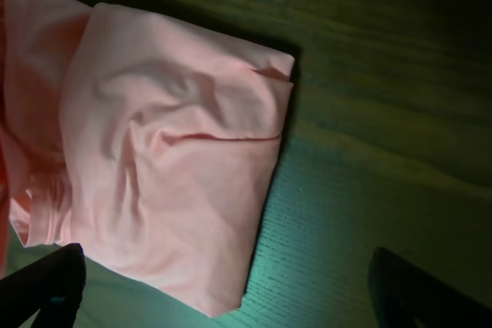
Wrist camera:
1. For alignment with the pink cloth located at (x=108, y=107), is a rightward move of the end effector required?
Nope
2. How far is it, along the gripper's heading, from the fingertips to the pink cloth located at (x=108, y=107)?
That'd be 140 millimeters.
